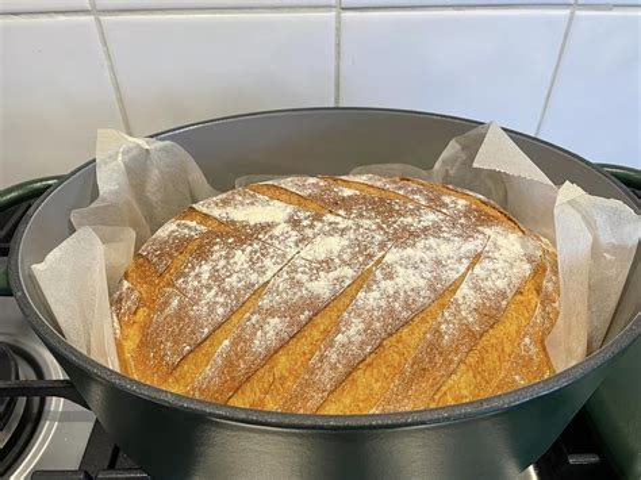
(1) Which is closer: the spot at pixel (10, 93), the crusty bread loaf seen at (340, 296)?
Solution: the crusty bread loaf seen at (340, 296)
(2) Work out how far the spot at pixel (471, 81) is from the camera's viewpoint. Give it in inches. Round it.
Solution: 25 in
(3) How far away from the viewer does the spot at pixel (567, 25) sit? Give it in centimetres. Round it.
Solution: 62 cm
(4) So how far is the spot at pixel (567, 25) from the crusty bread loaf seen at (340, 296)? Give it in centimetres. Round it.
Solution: 23 cm
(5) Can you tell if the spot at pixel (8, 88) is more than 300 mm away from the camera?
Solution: yes
